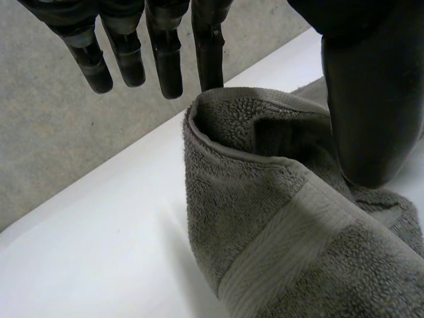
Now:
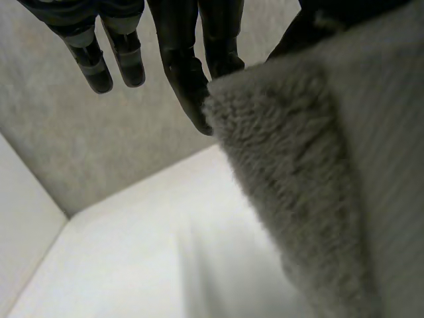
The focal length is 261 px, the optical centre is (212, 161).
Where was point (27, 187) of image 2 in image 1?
out of view
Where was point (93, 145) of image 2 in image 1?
[9, 151]
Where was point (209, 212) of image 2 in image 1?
[146, 197]
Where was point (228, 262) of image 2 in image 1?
[166, 238]
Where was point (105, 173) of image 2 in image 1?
[30, 181]
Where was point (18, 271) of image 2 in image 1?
out of view
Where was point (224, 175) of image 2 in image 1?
[158, 159]
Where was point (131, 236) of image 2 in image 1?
[66, 237]
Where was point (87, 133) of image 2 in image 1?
[0, 138]
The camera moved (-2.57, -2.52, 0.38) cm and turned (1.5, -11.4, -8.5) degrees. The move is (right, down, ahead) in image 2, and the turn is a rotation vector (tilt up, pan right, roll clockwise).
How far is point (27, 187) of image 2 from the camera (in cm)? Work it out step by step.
Match in image 1: out of view, so can't triangulate
Depth ~ 63.0 cm
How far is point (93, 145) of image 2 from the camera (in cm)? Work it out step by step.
Match in image 1: (9, 151)
Lens distortion: small
Corrected for the turn = (9, 151) rotated by (-1.5, 11.4, 8.5) degrees = (85, 136)
Disparity in y = 136 - 145 = -9 px, too small to triangulate
Depth ~ 69.1 cm
